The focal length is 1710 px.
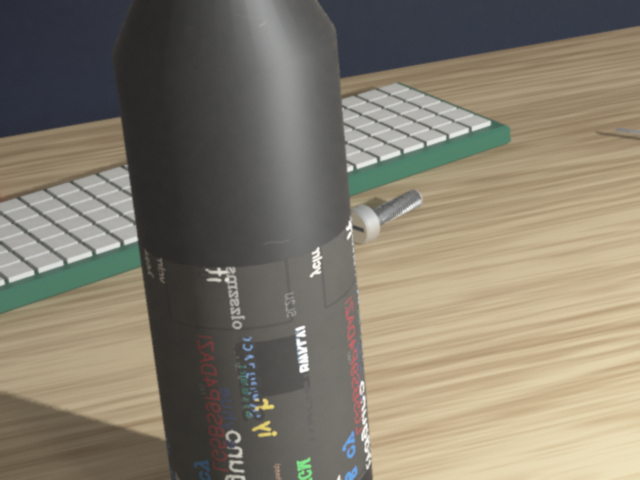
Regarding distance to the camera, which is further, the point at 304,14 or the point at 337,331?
the point at 337,331

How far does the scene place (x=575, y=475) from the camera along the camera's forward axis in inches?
31.17

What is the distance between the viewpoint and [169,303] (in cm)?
68.2

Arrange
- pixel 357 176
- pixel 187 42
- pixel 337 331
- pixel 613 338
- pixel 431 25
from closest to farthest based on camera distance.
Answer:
pixel 187 42 < pixel 337 331 < pixel 613 338 < pixel 357 176 < pixel 431 25

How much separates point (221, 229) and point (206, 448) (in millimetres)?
102

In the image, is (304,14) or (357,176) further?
(357,176)

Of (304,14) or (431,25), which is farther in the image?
(431,25)

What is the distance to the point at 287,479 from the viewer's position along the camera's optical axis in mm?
703

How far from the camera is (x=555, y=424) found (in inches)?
32.84

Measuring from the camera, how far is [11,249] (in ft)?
3.418

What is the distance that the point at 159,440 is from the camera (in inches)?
33.53

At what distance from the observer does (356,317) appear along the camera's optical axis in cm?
70.9

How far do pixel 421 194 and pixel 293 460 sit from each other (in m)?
0.431

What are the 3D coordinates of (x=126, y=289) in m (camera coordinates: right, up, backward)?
(-0.115, -0.029, -1.014)

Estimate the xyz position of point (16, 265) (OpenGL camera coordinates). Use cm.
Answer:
(-18.0, -1.5, -101.7)

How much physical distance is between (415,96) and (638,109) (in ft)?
0.519

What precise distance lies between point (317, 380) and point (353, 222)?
13.94 inches

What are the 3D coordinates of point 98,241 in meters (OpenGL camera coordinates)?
(-0.134, -0.001, -1.039)

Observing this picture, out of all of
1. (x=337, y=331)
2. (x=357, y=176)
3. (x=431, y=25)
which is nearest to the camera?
(x=337, y=331)

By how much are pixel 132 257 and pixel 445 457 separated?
0.962 ft

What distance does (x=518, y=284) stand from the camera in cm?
97.7

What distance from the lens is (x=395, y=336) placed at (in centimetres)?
93.1

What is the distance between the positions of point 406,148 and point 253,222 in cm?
49.2
